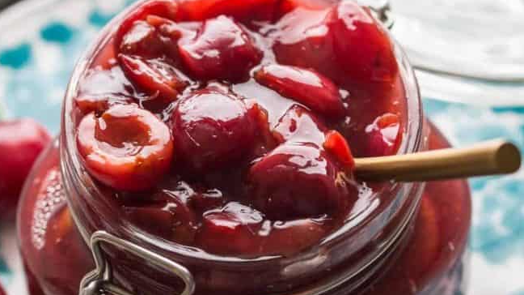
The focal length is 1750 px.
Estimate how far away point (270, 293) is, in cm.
37.2
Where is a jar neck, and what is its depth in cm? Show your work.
Location: (254, 274)
Edges: (78, 225), (403, 236)
Size in pixels = √((403 - 78)² + (236 - 225)²) = 325 px
True size ≈ 7.0 cm
Depth = focal length × true size / size in pixels = 1750 × 7.0 / 325 = 37.7 cm
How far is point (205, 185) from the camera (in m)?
0.374
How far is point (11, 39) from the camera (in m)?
0.499
